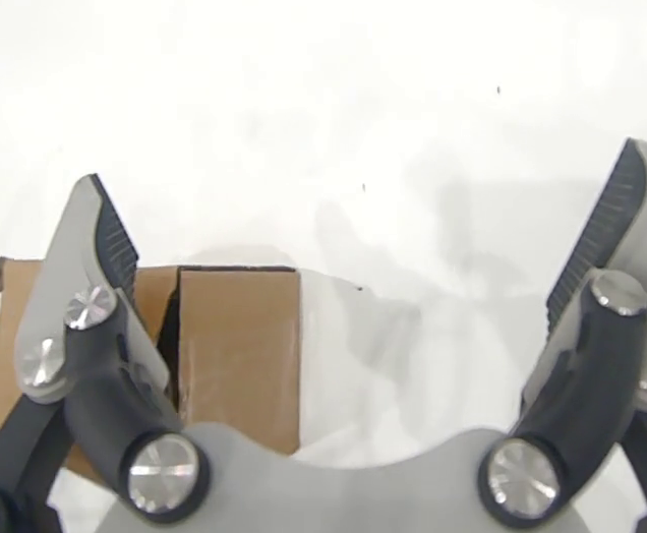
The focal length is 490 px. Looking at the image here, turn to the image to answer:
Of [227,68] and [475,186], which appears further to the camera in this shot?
[227,68]

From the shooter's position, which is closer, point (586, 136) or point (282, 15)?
point (586, 136)

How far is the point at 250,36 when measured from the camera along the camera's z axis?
0.27 metres

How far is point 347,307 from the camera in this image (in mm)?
236

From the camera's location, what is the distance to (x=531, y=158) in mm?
199

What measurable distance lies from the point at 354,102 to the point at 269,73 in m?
0.06

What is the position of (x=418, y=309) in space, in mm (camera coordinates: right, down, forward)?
(44, 18, 221)

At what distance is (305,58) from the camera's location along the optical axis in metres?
0.25

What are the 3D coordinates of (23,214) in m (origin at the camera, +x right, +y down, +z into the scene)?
(-0.214, -0.036, 0.356)

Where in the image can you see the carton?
[237,344]

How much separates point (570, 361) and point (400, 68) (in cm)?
18.6

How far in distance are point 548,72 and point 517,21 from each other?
0.03 meters

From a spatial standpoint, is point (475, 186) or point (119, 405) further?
point (475, 186)

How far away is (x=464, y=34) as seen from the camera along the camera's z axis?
21.2cm

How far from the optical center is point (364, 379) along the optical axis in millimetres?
231

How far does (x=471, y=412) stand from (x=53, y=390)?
0.17 meters

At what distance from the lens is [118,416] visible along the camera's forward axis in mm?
72

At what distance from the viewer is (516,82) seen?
7.95 inches
